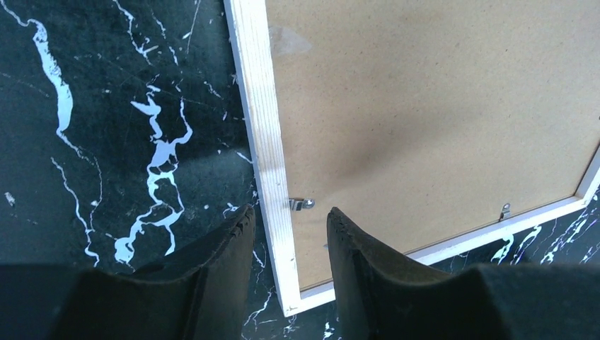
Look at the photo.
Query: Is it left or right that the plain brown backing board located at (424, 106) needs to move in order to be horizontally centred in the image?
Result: left
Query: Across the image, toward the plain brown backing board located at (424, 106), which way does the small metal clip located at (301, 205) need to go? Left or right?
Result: right
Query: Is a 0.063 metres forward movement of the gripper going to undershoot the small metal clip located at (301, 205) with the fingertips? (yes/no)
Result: no
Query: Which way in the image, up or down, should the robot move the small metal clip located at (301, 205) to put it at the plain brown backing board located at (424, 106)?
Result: up
